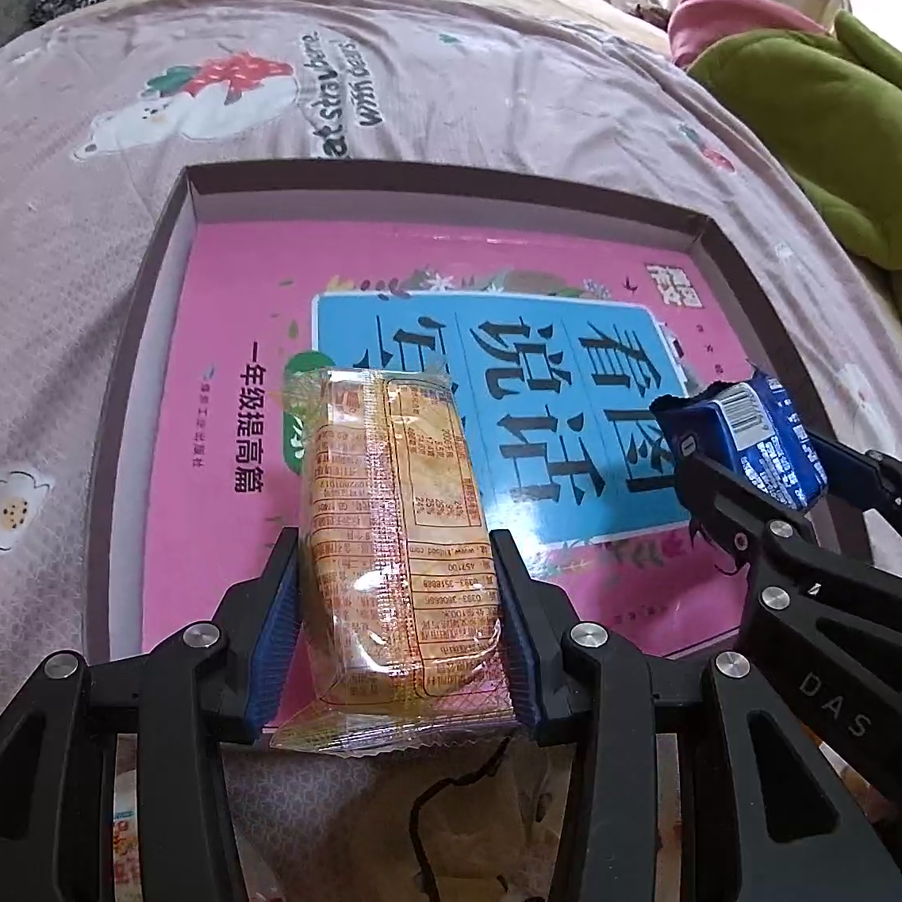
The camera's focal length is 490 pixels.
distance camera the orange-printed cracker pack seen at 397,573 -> approximately 0.093 meters
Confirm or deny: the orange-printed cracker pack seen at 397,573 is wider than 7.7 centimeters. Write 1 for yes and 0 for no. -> 0
